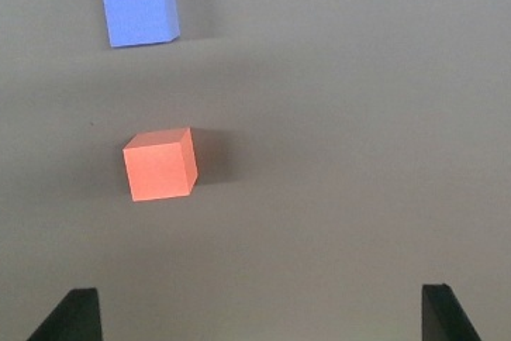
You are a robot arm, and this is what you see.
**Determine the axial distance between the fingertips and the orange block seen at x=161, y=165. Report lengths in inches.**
around 16.0 in

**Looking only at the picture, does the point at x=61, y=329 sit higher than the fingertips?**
no

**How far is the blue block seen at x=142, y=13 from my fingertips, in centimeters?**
around 42.7 cm

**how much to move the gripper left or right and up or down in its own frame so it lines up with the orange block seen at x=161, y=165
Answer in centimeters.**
left: 12.9 cm, down: 6.0 cm

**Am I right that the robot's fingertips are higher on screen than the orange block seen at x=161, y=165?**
no

